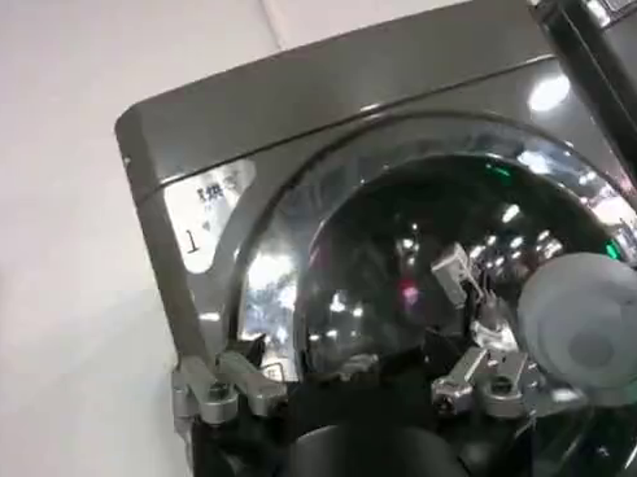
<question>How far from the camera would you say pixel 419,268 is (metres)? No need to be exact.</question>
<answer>About 0.55 m from the camera.</answer>
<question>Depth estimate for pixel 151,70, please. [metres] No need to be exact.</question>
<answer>Depth: 1.51 m.</answer>
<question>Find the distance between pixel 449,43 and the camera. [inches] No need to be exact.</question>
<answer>25 in from the camera.</answer>
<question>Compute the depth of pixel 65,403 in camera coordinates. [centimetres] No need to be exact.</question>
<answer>Looks like 119 cm.</answer>
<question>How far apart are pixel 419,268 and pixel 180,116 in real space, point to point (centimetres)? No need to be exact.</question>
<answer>Close to 38 cm.</answer>
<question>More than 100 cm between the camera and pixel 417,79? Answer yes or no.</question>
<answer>no</answer>
